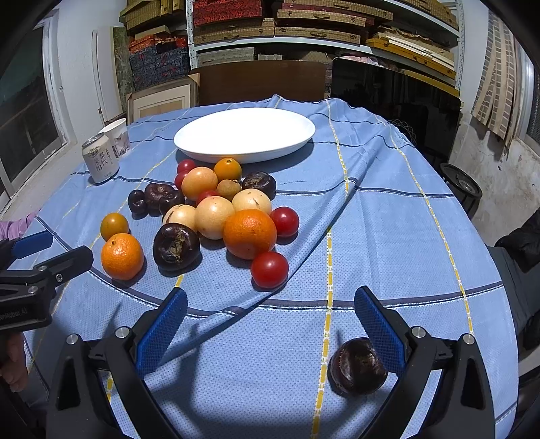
From the camera's view, does putting your hand on the left side of the paper cup and pushing move the paper cup toward the cherry tomato @ (269, 268)?
[a] no
[b] yes
Answer:
[b]
If a detector's box slid from the cherry tomato @ (269, 268) onto the paper cup by mistake, did it slide right or left?
[a] left
[b] right
Answer:
[a]
To protect a centred gripper from the tangerine @ (122, 256), on which side should a bumper pad go, left or right?
[a] right
[b] left
Answer:
[b]
Measuring sideways from the tangerine @ (122, 256), which edge of the frame, left or right, could a ruler reach only in the longest distance?
[a] right
[b] left
Answer:
[a]
If I tell someone to run a cable straight from the camera to one object, which needs more cable, the paper cup or the cherry tomato @ (269, 268)?
[a] the paper cup
[b] the cherry tomato
Answer:
[a]
When rendering a z-buffer whose values increase with distance from the camera, which has the larger value, the cherry tomato @ (269, 268) or the paper cup?
[a] the cherry tomato
[b] the paper cup
Answer:
[b]
